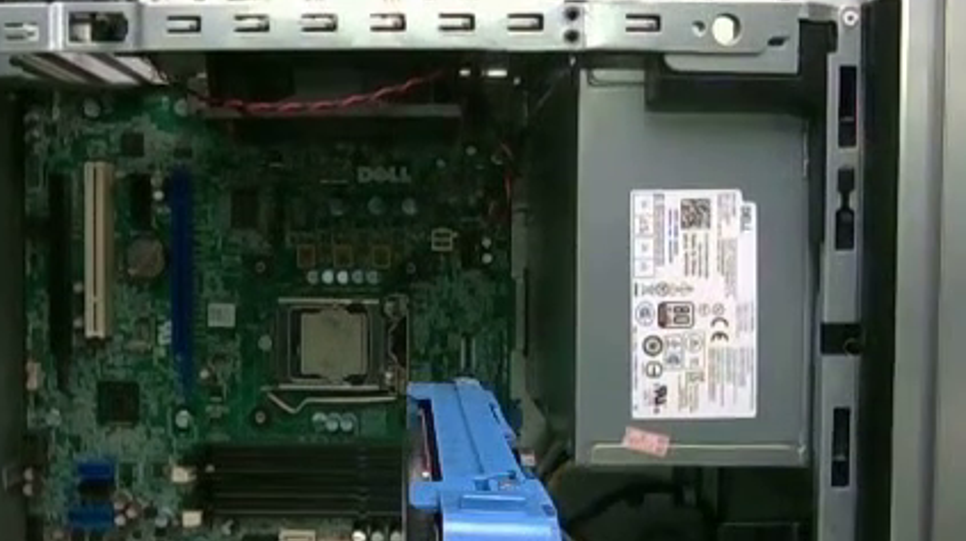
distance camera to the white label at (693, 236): 30.4cm
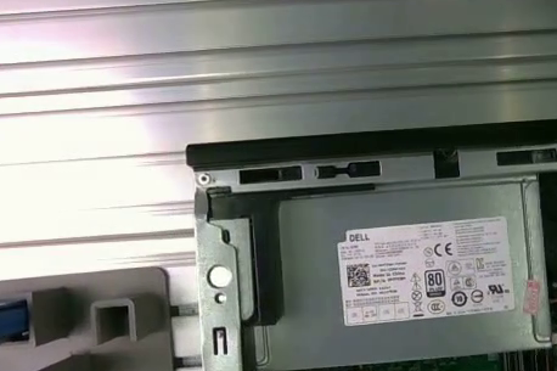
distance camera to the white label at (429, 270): 21.6cm
